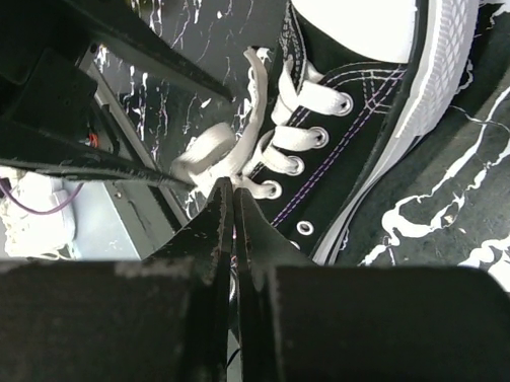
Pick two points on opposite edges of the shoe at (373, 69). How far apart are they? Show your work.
True size ≈ 7.9 cm
Endpoints: (285, 15), (443, 113)
Size in the image = √((443 - 285)² + (113 - 15)²) = 186 px
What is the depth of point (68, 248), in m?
0.97
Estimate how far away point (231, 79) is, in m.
0.29
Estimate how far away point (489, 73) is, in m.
0.15
